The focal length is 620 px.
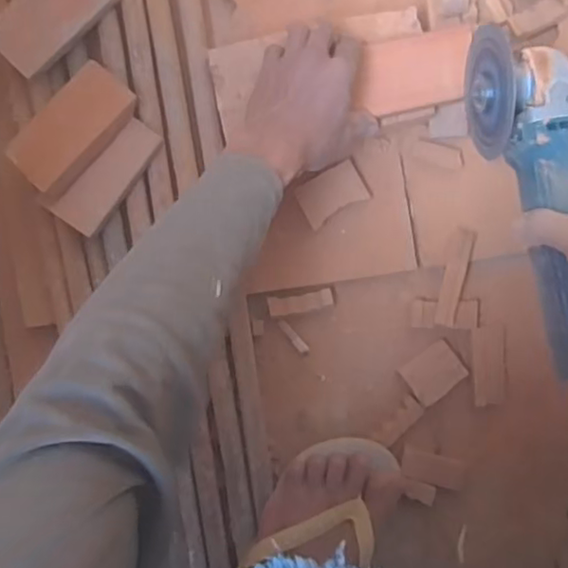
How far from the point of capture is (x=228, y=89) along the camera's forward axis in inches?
22.14

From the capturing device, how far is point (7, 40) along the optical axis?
542 mm

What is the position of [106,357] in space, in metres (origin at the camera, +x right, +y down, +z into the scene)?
(-0.089, 0.037, 0.305)

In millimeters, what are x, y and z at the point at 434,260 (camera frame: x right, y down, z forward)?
(144, -23, 600)

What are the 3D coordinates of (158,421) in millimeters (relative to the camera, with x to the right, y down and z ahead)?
(-68, 75, 334)

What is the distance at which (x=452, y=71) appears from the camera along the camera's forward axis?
0.55 metres

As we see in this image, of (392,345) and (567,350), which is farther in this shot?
(392,345)

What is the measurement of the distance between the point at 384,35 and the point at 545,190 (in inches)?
8.08

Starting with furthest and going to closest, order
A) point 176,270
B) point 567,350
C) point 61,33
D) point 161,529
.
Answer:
point 61,33 > point 567,350 > point 176,270 > point 161,529

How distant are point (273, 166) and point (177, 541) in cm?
37.5

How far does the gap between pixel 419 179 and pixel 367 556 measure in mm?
354

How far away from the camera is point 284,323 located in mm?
618

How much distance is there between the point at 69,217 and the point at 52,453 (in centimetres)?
32.7

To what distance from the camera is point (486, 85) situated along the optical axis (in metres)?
0.47

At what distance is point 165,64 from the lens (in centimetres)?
57.9

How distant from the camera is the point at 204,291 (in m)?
0.36

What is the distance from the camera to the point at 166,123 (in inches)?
22.78

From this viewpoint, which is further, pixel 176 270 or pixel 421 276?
pixel 421 276

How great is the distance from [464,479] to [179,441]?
36.9 centimetres

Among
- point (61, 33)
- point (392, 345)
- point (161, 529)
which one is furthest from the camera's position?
point (392, 345)

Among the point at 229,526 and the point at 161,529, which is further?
the point at 229,526

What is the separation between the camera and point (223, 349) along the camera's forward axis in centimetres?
58.7

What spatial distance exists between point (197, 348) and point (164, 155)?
275 millimetres
